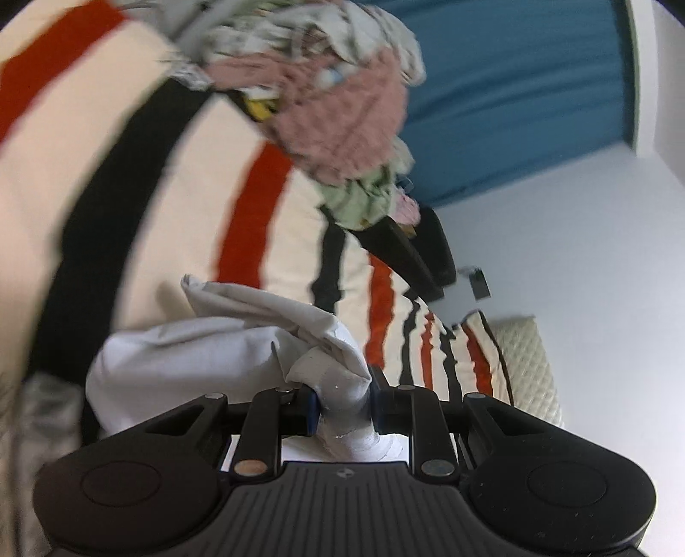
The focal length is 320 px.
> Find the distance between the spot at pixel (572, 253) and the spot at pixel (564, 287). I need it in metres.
0.225 m
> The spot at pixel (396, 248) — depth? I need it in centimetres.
129.7 cm
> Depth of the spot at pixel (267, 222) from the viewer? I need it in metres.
0.490 m
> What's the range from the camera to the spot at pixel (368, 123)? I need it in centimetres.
98.7 cm
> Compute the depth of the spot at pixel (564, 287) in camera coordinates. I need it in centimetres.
143.4 cm
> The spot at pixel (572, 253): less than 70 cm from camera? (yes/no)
no
